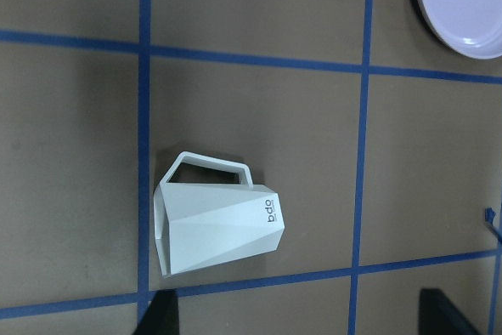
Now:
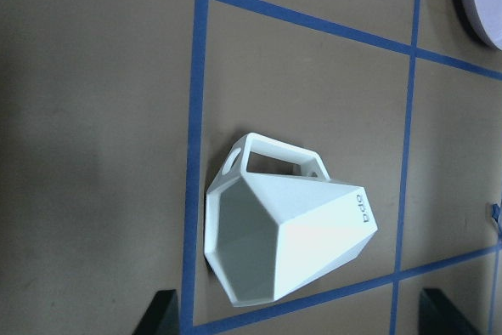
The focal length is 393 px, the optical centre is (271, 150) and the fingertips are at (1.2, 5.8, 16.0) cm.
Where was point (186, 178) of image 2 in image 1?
[138, 185]
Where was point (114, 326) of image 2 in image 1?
[87, 284]
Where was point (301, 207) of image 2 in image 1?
[200, 209]
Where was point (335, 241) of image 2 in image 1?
[230, 235]
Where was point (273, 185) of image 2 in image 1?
[182, 192]
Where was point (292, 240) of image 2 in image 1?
[182, 233]
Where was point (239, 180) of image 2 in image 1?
[159, 188]
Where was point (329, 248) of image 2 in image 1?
[224, 240]
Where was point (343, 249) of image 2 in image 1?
[239, 243]
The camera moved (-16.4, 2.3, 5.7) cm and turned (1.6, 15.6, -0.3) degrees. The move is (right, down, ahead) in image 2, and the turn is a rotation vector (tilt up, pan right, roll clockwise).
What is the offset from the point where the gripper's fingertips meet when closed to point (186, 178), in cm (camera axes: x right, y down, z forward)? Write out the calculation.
Match in image 1: (138, 185)
Lens distortion: small
Corrected for the turn = (138, 185) rotated by (-1.6, -15.6, 0.3) degrees = (2, 201)
Disparity in x = 2 − 186 = -184 px
Pixels from centre = 2 − 271 = -269 px
Depth = (focal length × move right − pixels from centre × move ahead) / disparity = (393 × (-16.4) − (-269) × 5.7) / (-184) = (-6445.2 − (-1533.3)) / (-184) = -4911.9 / (-184) = 26.7 cm
Right of the camera = (x − centre x) × depth / focal length = (186 − 271) × 26.7 / 393 = -5.8 cm
Down from the camera = (y − centre y) × depth / focal length = (178 − 150) × 26.7 / 393 = 1.9 cm
Offset = (right, down, depth) − fingertips = (-5.8, 1.9, 26.7) − (1.2, 5.8, 16.0) = (-7.0, -3.9, 10.7) cm
Would the fingertips close on that exact spot? no
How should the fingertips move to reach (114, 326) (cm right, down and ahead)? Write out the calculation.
Match in image 1: (87, 284)
Lens distortion: small
Corrected for the turn = (87, 284) rotated by (-1.6, -15.6, 0.3) degrees = (-71, 323)
Disparity in x = -71 − 114 = -185 px
Pixels from centre = -71 − 271 = -342 px
Depth = (focal length × move right − pixels from centre × move ahead) / disparity = (393 × (-16.4) − (-342) × 5.7) / (-185) = (-6445.2 − (-1949.4)) / (-185) = -4495.8 / (-185) = 24.3 cm
Right of the camera = (x − centre x) × depth / focal length = (114 − 271) × 24.3 / 393 = -9.7 cm
Down from the camera = (y − centre y) × depth / focal length = (326 − 150) × 24.3 / 393 = 10.9 cm
Offset = (right, down, depth) − fingertips = (-9.7, 10.9, 24.3) − (1.2, 5.8, 16.0) = (-10.9, 5.1, 8.3) cm
Would the fingertips close on that exact spot? no
